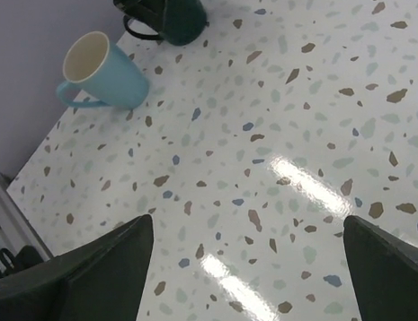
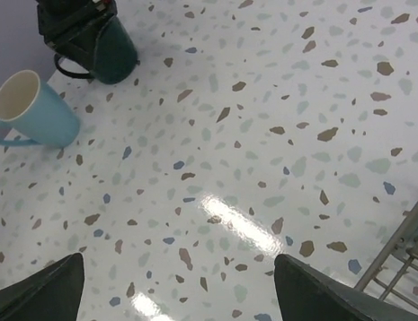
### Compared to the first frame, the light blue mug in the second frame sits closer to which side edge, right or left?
left

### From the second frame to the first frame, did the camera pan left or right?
left

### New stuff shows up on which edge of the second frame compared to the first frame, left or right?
right

